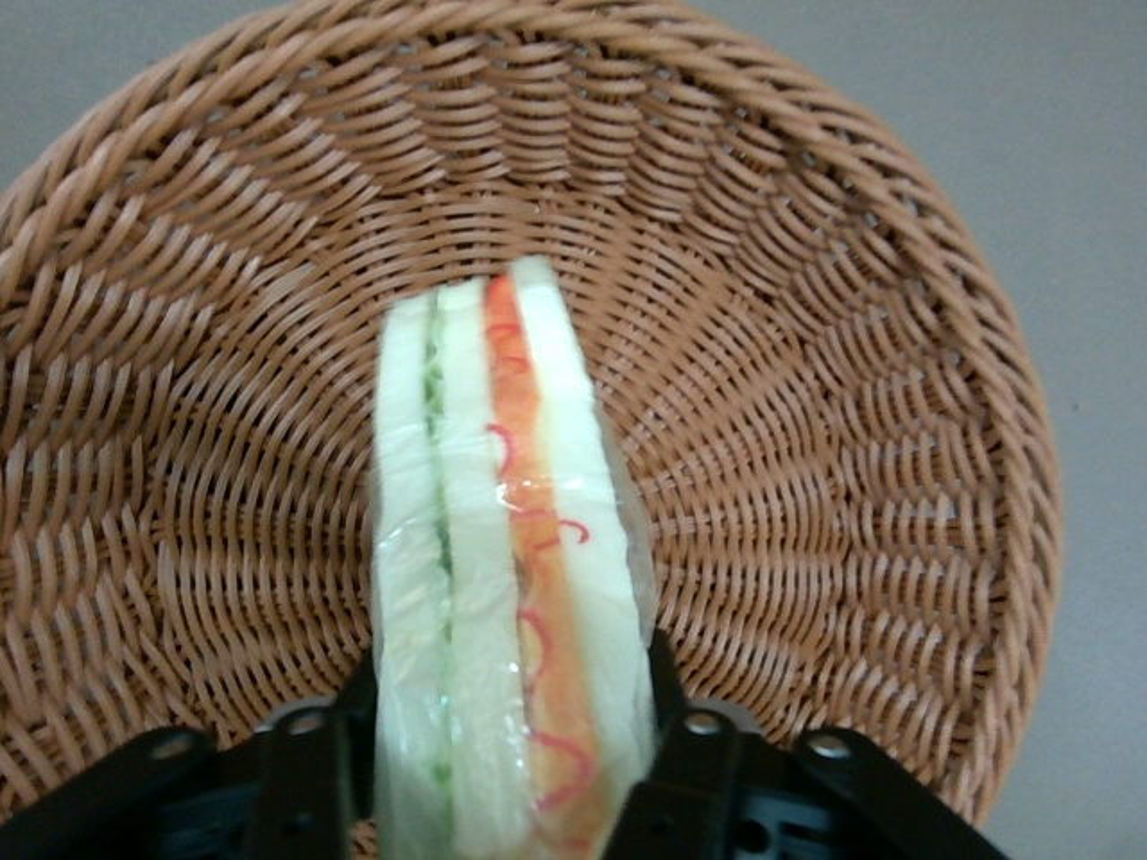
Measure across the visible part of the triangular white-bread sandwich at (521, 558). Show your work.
True size ≈ 5.2 cm
Edges: (373, 558), (649, 558)
Size in the image = 649 - 373 = 276 px
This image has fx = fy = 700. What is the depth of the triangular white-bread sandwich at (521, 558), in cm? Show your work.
Depth = focal length × true size / size in the image = 700 × 5.2 / 276 = 13.2 cm
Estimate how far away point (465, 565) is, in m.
0.127
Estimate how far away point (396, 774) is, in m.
0.115
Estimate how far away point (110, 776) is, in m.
0.101
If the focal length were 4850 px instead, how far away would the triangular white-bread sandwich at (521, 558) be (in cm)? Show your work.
Depth = focal length × true size / size in the image = 4850 × 5.2 / 276 = 91.4 cm
